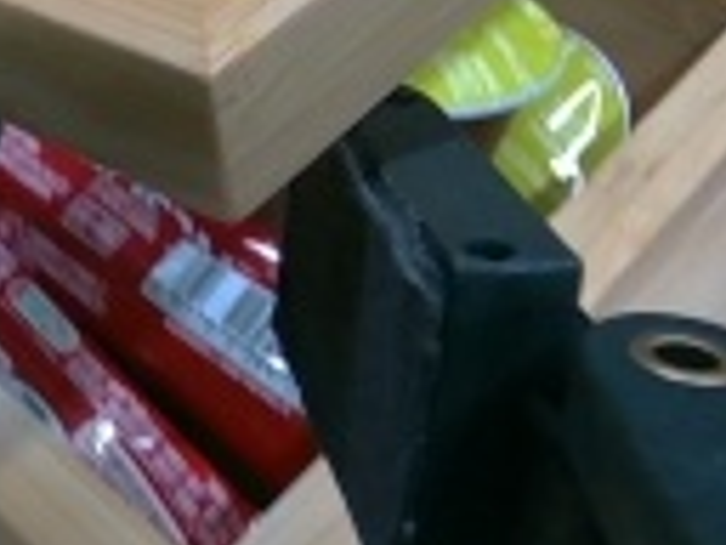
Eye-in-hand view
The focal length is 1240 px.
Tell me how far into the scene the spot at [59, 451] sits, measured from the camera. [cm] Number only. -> 14.5
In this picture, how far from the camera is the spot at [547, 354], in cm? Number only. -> 8.3
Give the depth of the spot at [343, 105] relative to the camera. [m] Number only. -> 0.093
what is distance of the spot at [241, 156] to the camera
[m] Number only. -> 0.084
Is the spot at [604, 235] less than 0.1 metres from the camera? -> nope
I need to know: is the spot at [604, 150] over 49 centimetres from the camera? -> nope
